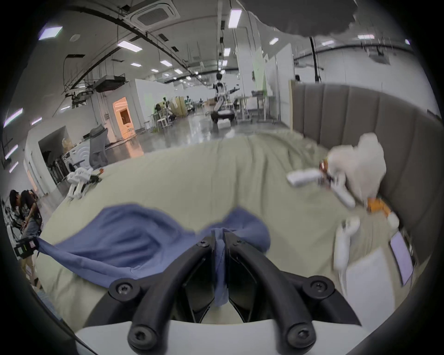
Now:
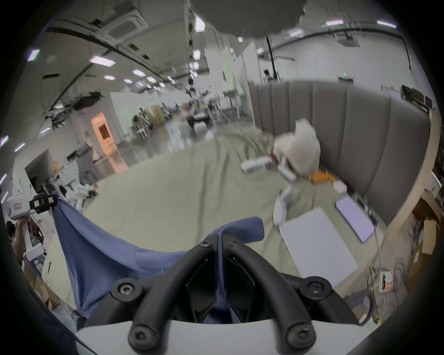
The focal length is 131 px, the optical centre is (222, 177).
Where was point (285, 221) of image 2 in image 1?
[348, 265]
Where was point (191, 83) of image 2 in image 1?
[219, 79]
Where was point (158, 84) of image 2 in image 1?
[184, 77]
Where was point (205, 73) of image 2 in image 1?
[233, 71]
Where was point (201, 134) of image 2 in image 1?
[224, 130]
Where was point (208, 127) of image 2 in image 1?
[232, 125]
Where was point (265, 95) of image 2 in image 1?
[314, 96]
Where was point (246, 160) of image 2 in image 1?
[292, 170]
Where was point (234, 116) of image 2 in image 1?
[259, 117]
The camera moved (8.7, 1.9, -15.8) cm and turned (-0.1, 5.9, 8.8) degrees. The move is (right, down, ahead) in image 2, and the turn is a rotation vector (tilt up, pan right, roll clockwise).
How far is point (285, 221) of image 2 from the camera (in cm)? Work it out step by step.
Match in image 1: (348, 265)
Lens distortion: too large to triangulate
Estimated depth ~ 32.0 cm
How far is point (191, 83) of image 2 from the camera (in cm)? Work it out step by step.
Match in image 1: (219, 79)
Lens distortion: too large to triangulate
Estimated depth ~ 320.4 cm
